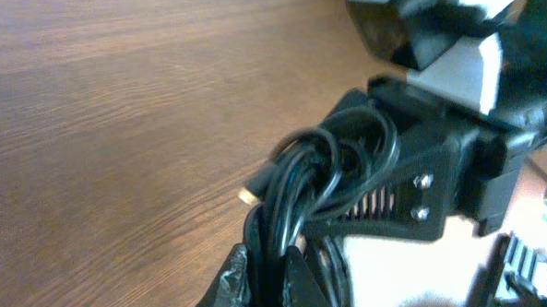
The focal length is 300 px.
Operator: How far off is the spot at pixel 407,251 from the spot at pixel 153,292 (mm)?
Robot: 350 mm.
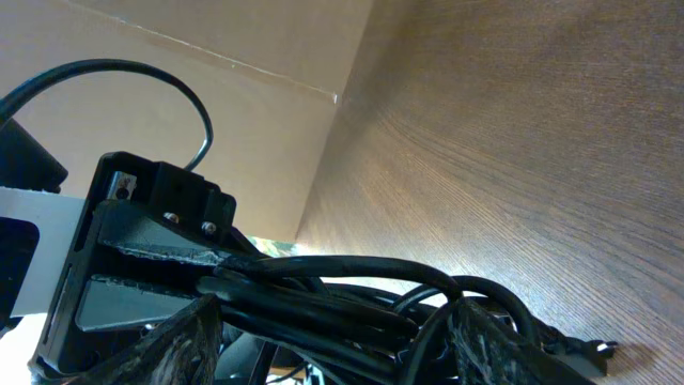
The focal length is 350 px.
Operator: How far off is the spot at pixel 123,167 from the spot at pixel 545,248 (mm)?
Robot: 258 mm.
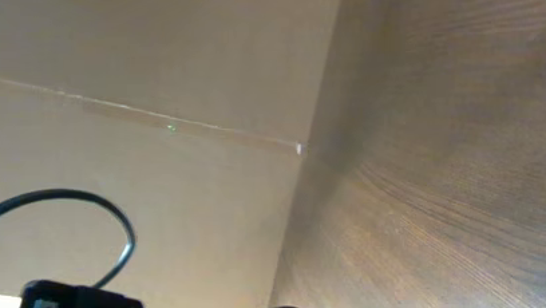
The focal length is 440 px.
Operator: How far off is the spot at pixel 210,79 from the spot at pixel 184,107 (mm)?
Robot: 74 mm.
